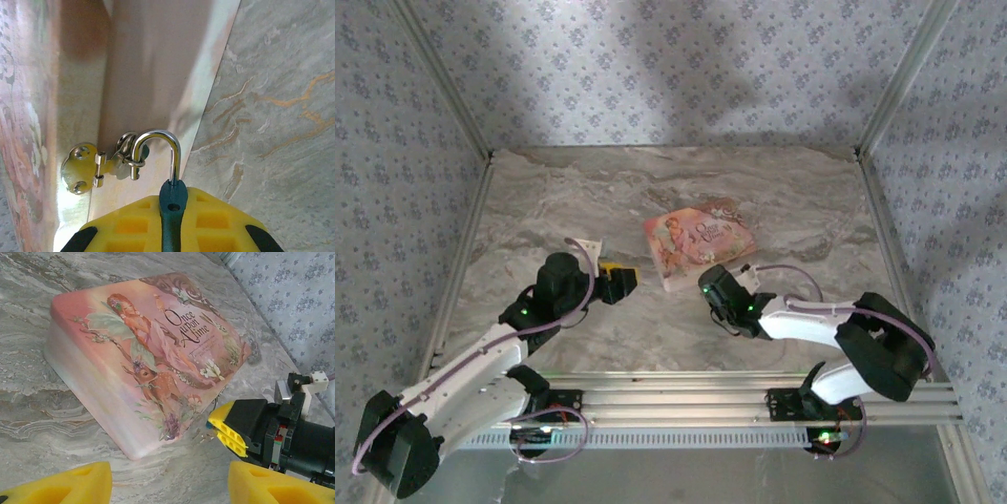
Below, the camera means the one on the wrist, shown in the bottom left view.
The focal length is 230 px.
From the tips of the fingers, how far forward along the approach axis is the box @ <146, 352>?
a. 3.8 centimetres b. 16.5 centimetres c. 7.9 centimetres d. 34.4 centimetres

b

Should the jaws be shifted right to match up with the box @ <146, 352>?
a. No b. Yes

a

